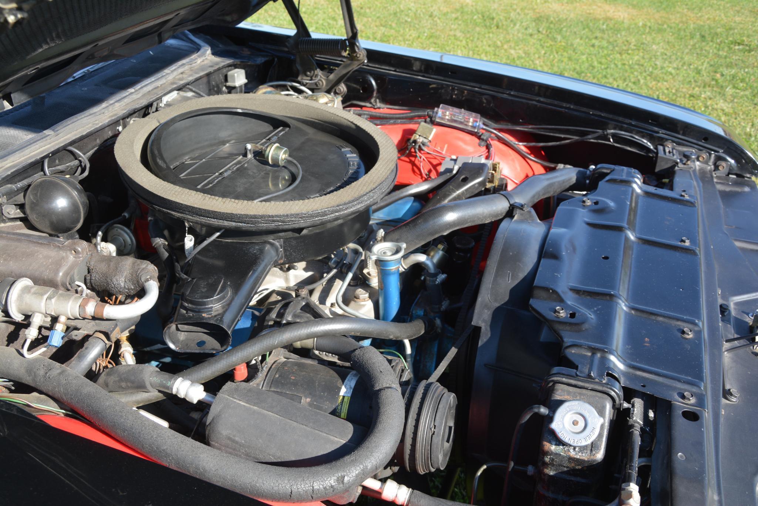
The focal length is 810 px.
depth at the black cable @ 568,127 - 158.1 centimetres
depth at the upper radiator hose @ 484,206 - 126.2 centimetres
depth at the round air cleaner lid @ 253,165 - 122.8 centimetres
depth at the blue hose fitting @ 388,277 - 117.6 centimetres
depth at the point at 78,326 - 104.9 centimetres
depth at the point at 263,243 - 111.9 centimetres
